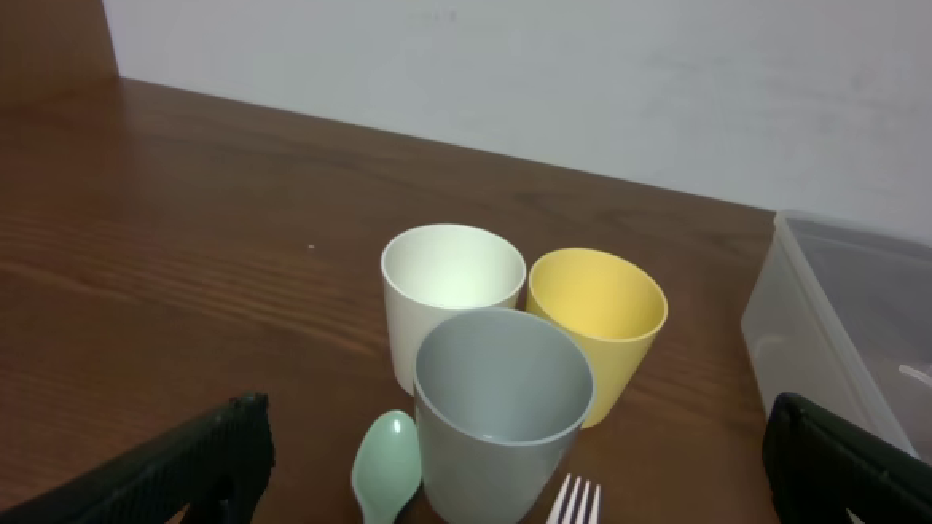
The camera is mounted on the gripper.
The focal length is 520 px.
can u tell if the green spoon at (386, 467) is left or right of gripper Left
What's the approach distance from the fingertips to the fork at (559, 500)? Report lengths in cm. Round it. About 10 cm
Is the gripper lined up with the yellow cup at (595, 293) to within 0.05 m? No
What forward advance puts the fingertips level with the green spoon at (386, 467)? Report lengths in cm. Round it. About 11 cm
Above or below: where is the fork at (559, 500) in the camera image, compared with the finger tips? Below
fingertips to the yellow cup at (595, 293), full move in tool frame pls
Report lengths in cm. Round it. Right 5 cm, down 10 cm, forward 20 cm
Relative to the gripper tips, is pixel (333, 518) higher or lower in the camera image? Lower
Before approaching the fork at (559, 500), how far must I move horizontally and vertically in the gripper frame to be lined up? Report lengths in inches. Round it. Right 1 in, down 6 in
